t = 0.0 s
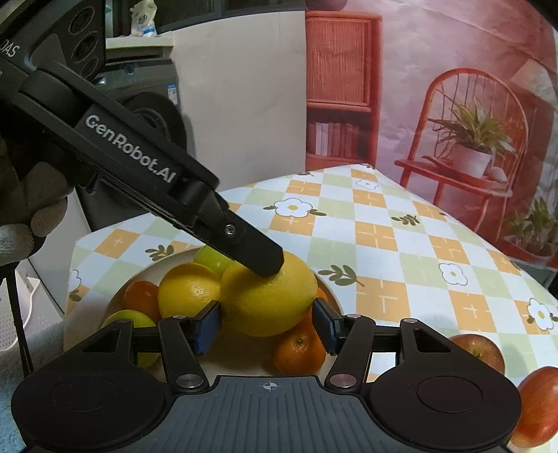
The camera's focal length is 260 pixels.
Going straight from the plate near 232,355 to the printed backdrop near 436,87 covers 30.9 inches.
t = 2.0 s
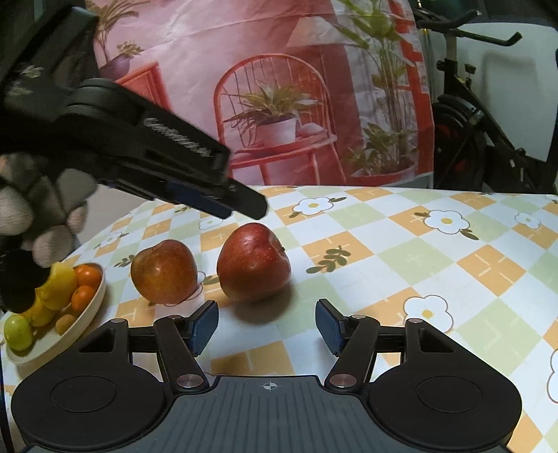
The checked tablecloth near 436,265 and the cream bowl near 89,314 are 13.7 inches apart.
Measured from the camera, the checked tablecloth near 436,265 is 7.7 inches away.
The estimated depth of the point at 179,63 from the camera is 26.3 inches.
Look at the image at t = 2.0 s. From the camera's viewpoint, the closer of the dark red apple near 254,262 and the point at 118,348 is the point at 118,348.
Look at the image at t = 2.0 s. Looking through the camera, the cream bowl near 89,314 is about 8.9 inches away.
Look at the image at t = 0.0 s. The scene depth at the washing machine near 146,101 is 32.6 inches.
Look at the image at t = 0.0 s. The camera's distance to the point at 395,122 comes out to 24.2 inches.
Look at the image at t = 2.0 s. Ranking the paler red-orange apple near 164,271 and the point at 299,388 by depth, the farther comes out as the paler red-orange apple near 164,271.
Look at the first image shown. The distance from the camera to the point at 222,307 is 5.1 inches.
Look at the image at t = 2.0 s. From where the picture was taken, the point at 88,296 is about 9.7 inches away.
